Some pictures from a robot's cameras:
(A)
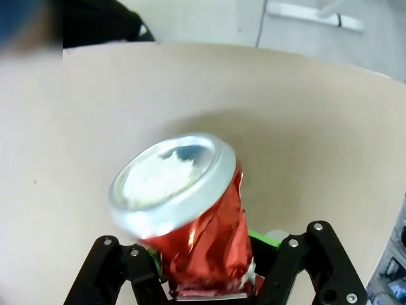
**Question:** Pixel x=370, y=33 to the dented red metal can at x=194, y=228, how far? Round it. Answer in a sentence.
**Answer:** The direct distance between pixel x=370, y=33 and the dented red metal can at x=194, y=228 works out to 122 cm.

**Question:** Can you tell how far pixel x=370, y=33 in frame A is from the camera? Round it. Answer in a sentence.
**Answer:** Looking through the camera, pixel x=370, y=33 in frame A is about 84 cm away.

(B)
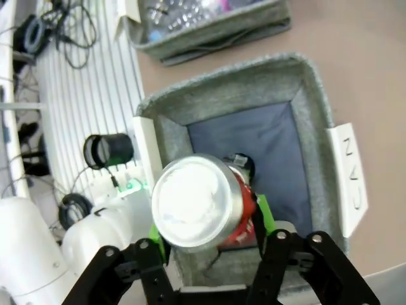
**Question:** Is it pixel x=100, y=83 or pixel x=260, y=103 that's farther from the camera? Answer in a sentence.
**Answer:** In terms of distance to the camera, between pixel x=100, y=83 and pixel x=260, y=103 the larger belongs to pixel x=100, y=83.

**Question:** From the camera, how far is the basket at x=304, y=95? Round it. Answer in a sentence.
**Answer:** Relative to the camera, the basket at x=304, y=95 sits at a depth of 29 cm.

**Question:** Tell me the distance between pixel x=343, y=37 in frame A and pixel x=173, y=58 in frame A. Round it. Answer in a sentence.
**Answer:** From pixel x=343, y=37 in frame A to pixel x=173, y=58 in frame A it is 105 cm.

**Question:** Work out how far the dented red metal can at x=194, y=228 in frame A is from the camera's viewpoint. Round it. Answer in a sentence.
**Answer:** The depth of the dented red metal can at x=194, y=228 in frame A is 10 cm.

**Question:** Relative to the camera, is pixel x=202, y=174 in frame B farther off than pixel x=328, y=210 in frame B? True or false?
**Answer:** False.

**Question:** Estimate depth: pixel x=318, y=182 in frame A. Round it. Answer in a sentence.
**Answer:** Pixel x=318, y=182 in frame A has a depth from the camera of 15 cm.

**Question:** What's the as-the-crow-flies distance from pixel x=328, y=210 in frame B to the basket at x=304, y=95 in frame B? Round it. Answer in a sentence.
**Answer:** Measured point to point, pixel x=328, y=210 in frame B and the basket at x=304, y=95 in frame B are 16 cm apart.

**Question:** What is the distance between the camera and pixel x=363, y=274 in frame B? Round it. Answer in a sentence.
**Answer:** The photo places pixel x=363, y=274 in frame B at a depth of 31 cm.

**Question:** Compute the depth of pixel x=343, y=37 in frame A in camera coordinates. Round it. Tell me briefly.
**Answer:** Pixel x=343, y=37 in frame A sits 85 cm from the camera.

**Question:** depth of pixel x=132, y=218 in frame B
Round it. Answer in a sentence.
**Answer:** In camera coordinates, pixel x=132, y=218 in frame B has a depth of 43 cm.

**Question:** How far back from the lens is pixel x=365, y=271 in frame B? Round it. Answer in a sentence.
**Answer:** The camera sees pixel x=365, y=271 in frame B at a depth of 31 cm.

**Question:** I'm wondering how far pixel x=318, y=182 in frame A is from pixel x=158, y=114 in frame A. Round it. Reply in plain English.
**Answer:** Straight-line distance, pixel x=158, y=114 in frame A to pixel x=318, y=182 in frame A: 11 cm.

